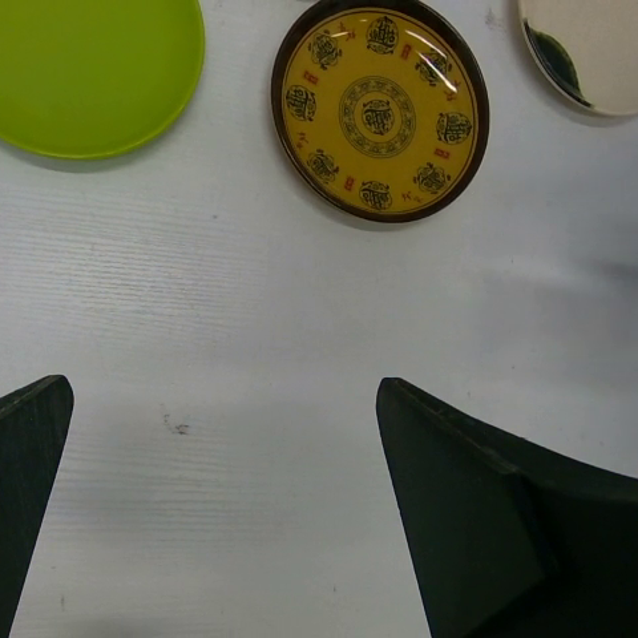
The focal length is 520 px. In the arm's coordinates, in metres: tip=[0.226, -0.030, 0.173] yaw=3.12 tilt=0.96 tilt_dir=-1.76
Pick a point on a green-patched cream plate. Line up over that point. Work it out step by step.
Green-patched cream plate: pixel (601, 55)
Where the gripper would land: (170, 370)
Offset right in the image ≈ 0.310 m
Offset up in the image ≈ 0.232 m
Image right, in the arm's axes = (cos(yaw), sin(yaw)) = (cos(3.12), sin(3.12)) = (-1.000, 0.022)
Image up, in the arm's axes = (-sin(yaw), cos(yaw)) = (-0.022, -1.000)
Move = offset right * image right + offset up * image up = 0.310 * (-1.000, 0.022) + 0.232 * (-0.022, -1.000) = (-0.315, -0.225) m
New position = tip + move = (0.226, -0.030) + (-0.315, -0.225) = (-0.089, -0.255) m
Distance to move = sqrt((-0.315)^2 + (-0.225)^2) = 0.387 m
Lined up already (within 0.02 m)? 0.387 >= 0.02, so no
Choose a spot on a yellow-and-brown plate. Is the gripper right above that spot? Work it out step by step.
Yellow-and-brown plate: pixel (383, 109)
Where the gripper would land: (170, 370)
Offset right in the image ≈ 0.135 m
Offset up in the image ≈ 0.172 m
Image right, in the arm's axes = (cos(yaw), sin(yaw)) = (cos(3.12), sin(3.12)) = (-1.000, 0.022)
Image up, in the arm's axes = (-sin(yaw), cos(yaw)) = (-0.022, -1.000)
Move = offset right * image right + offset up * image up = 0.135 * (-1.000, 0.022) + 0.172 * (-0.022, -1.000) = (-0.139, -0.169) m
New position = tip + move = (0.226, -0.030) + (-0.139, -0.169) = (0.087, -0.199) m
Distance to move = sqrt((-0.139)^2 + (-0.169)^2) = 0.219 m
Lined up (within 0.02 m)? 0.219 >= 0.02, so no
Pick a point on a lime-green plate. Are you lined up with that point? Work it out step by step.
Lime-green plate: pixel (64, 67)
Where the gripper would land: (170, 370)
Offset right in the image ≈ -0.066 m
Offset up in the image ≈ 0.176 m
Image right, in the arm's axes = (cos(yaw), sin(yaw)) = (cos(3.12), sin(3.12)) = (-1.000, 0.022)
Image up, in the arm's axes = (-sin(yaw), cos(yaw)) = (-0.022, -1.000)
Move = offset right * image right + offset up * image up = -0.066 * (-1.000, 0.022) + 0.176 * (-0.022, -1.000) = (0.062, -0.177) m
New position = tip + move = (0.226, -0.030) + (0.062, -0.177) = (0.288, -0.207) m
Distance to move = sqrt(0.062^2 + (-0.177)^2) = 0.188 m
Lined up (within 0.02 m)? 0.188 >= 0.02, so no
